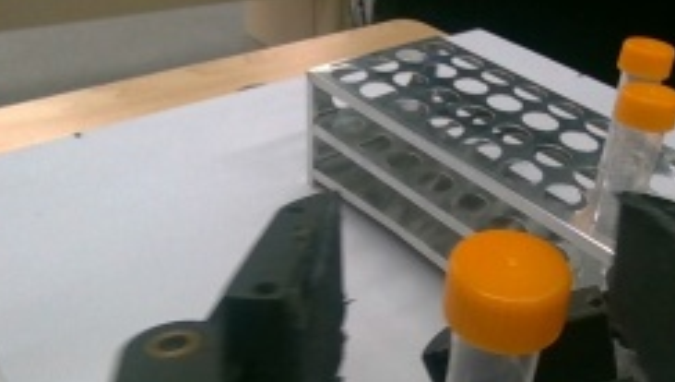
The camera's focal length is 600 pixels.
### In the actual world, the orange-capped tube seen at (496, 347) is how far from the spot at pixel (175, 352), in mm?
Measured in 3D, the distance from the orange-capped tube seen at (496, 347) to the spot at pixel (175, 352) is 49 mm.

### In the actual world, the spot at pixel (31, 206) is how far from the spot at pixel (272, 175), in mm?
Measured in 3D, the distance from the spot at pixel (31, 206) to the spot at pixel (272, 175) is 128 mm.

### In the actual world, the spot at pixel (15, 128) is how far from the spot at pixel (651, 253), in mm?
Measured in 3D, the distance from the spot at pixel (15, 128) to the spot at pixel (651, 253) is 449 mm.

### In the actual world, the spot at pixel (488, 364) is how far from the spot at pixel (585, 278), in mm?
Measured in 3D, the distance from the spot at pixel (488, 364) to the spot at pixel (585, 278) is 152 mm.

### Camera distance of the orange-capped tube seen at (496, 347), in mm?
In camera coordinates, the orange-capped tube seen at (496, 347) has a depth of 92 mm.

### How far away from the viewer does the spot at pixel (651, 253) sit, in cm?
The spot at pixel (651, 253) lies at roughly 8.3 cm from the camera.

